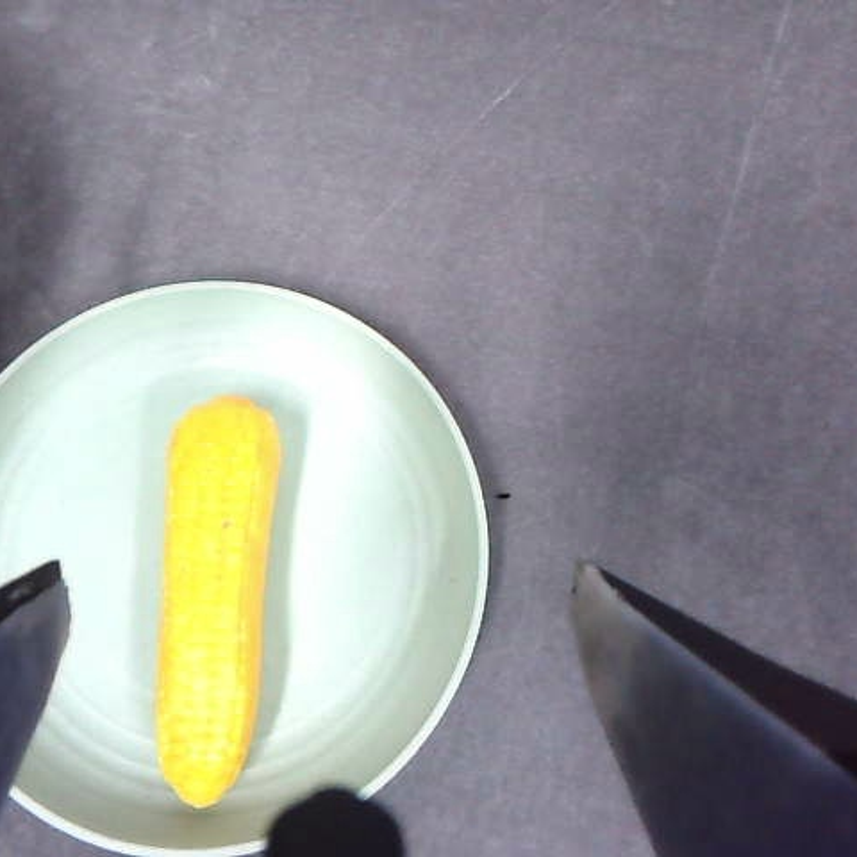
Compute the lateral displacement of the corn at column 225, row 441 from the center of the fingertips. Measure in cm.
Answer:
Something like 3.3 cm left.
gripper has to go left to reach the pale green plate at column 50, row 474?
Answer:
yes
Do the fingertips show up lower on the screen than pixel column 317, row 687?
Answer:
No.
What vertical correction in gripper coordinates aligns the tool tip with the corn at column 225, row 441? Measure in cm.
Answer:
You'd move 3.3 cm down.
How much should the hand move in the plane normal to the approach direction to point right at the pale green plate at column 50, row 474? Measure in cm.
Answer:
Move 10.4 cm left and 5.7 cm down.
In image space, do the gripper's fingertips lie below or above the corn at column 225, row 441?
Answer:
The gripper's fingertips appear below the corn at column 225, row 441 in the frame.
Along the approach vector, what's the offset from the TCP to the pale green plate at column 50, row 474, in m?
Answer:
Close to 0.167 m.
